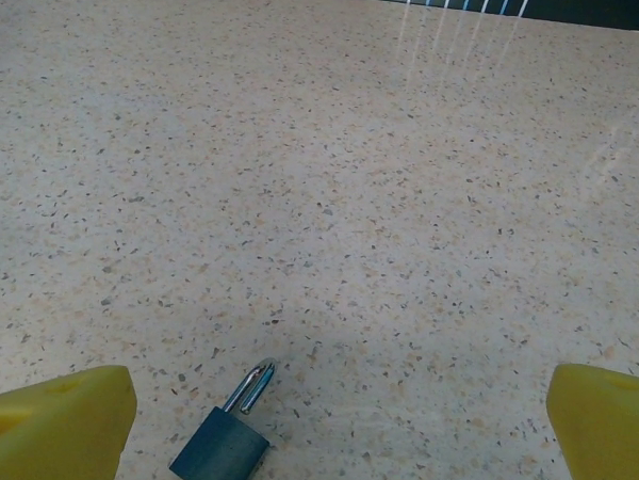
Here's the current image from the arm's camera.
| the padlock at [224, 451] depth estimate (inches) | 6 |
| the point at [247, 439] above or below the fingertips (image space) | below |
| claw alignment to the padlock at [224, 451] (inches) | 2 to the left, 2 down |
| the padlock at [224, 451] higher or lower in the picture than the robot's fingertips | lower |
